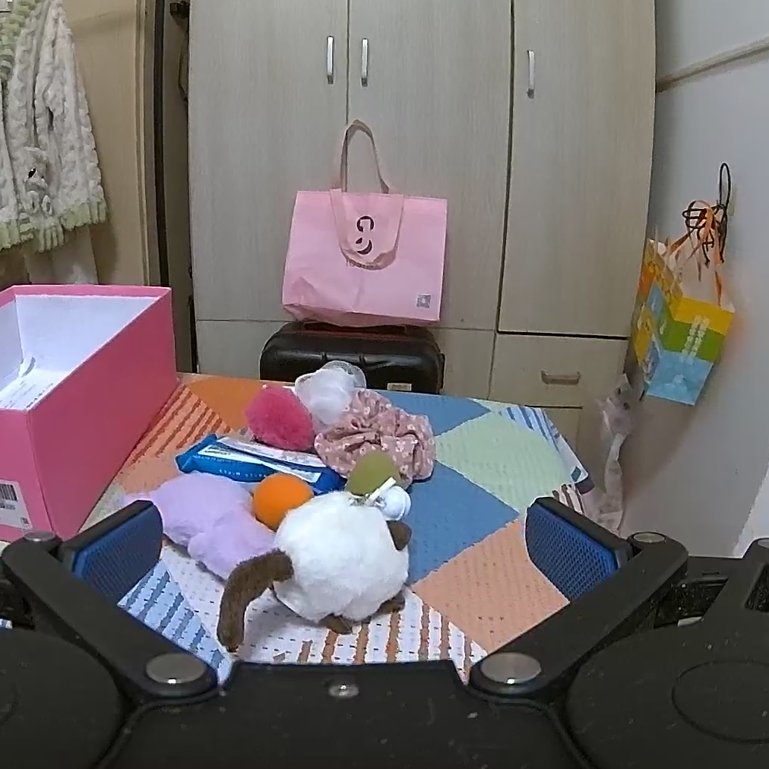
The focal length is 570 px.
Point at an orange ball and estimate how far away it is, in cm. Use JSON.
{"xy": [276, 493], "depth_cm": 35.7}
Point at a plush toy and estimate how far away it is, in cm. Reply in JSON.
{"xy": [336, 565], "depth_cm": 28.0}
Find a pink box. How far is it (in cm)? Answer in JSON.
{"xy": [2, 421], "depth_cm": 30.1}
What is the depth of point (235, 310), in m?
1.29
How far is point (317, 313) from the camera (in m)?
1.14
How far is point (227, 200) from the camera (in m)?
1.20
